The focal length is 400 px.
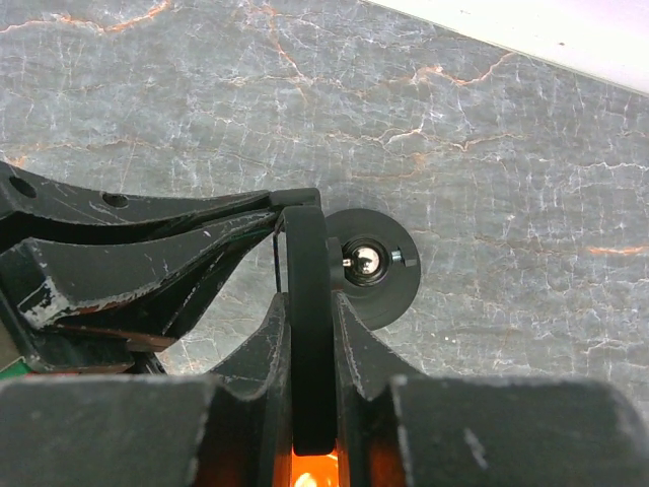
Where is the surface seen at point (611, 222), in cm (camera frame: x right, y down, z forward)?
(28.1, -2.1, 38.2)

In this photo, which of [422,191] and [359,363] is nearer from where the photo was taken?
[359,363]

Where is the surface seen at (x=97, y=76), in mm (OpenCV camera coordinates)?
(-221, -165, 386)

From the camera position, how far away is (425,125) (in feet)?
1.267

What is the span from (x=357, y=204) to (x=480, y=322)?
0.528ft

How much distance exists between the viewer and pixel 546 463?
0.030 metres

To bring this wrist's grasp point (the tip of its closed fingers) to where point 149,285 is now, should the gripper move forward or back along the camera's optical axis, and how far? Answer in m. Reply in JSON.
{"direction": "back", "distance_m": 0.022}

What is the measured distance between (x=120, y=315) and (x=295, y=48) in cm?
33.9

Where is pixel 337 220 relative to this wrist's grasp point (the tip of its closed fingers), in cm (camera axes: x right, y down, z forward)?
(1.5, -4.3, 22.1)

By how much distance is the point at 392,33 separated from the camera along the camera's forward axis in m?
0.392

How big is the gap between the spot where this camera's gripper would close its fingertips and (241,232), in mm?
50

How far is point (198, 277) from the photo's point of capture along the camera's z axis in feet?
0.570

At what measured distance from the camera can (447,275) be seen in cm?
37.6

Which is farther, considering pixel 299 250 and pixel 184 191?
pixel 184 191

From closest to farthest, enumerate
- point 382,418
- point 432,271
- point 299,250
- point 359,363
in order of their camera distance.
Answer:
point 382,418 → point 359,363 → point 299,250 → point 432,271

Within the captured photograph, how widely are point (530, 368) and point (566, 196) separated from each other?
0.170 m

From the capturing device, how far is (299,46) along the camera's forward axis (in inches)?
15.37

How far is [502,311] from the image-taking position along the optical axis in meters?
0.375

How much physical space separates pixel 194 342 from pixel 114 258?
26.9 cm

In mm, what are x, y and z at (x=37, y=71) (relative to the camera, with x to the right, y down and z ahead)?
(-281, -170, 386)

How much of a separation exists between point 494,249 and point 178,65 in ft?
1.166

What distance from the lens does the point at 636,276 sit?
0.378 m

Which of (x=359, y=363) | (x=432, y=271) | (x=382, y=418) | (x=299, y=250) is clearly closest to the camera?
(x=382, y=418)

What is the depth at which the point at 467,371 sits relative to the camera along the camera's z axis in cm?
37.1

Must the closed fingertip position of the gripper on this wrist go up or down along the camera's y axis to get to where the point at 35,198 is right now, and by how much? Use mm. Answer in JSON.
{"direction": "up", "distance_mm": 34}

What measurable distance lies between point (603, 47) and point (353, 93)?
0.259 m

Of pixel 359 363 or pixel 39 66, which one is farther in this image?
pixel 39 66
